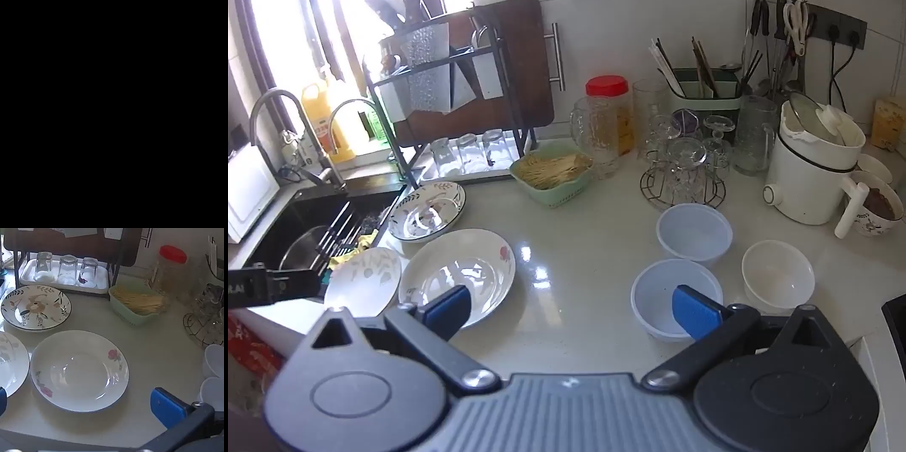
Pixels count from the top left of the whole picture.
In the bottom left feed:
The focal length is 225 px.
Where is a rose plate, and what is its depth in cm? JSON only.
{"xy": [79, 370], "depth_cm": 47.5}
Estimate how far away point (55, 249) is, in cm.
64.2
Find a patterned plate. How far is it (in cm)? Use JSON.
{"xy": [35, 308], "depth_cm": 59.5}
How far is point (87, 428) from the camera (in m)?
0.395
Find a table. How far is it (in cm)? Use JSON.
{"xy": [154, 347], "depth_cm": 55.9}
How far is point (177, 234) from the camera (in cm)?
62.8
